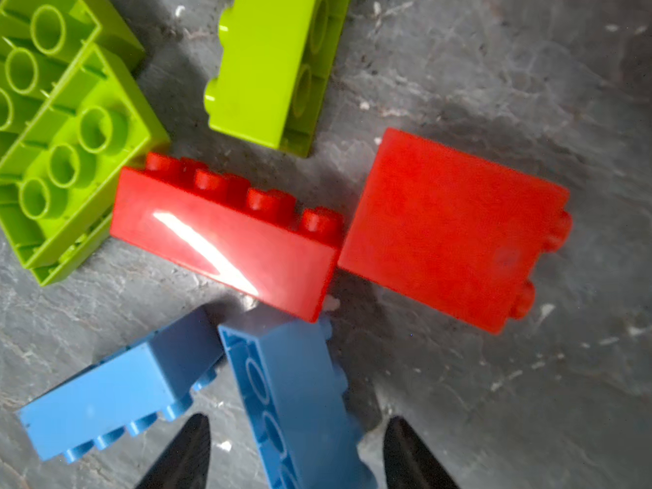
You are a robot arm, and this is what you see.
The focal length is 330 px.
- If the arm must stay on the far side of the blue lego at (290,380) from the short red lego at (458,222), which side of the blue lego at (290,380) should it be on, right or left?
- left
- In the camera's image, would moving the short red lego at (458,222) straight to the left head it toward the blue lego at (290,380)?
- yes
